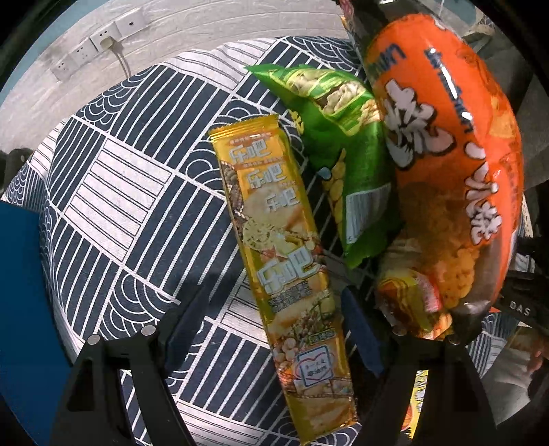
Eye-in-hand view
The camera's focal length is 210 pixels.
**Less than 4.6 inches between the lens and point 345,98? Write 1 for yes and 0 for no.**
1

**From where this photo was taken, how far away is point 192,81? Measure in inches.**
4.7

**how far away is point 203,111 from the camera in this shot
Measure in inches.**
5.0

**whats closer to the camera point 396,104 or point 207,310**
point 396,104

**Which object lies further away from the lens, point 325,245 or point 363,182?**
point 325,245

